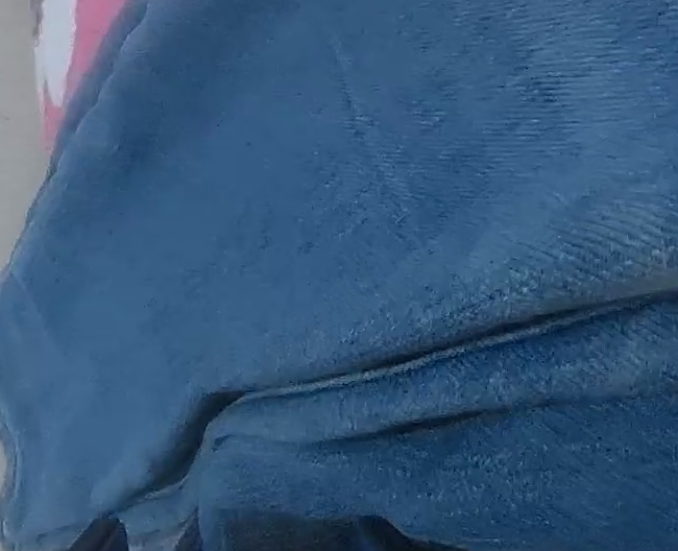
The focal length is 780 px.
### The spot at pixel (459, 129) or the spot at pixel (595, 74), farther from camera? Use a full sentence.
Comparing the spot at pixel (459, 129) with the spot at pixel (595, 74), the object at greater depth is the spot at pixel (459, 129).

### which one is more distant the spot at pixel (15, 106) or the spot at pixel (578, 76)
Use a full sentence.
Given the spot at pixel (15, 106) and the spot at pixel (578, 76), the farther one from the lens is the spot at pixel (15, 106).

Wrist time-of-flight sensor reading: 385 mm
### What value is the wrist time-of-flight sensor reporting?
The wrist time-of-flight sensor is reporting 385 mm.

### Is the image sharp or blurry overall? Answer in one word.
Blurry

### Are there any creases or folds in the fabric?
Yes, there are folds.

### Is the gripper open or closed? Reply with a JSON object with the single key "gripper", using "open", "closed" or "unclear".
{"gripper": "unclear"}

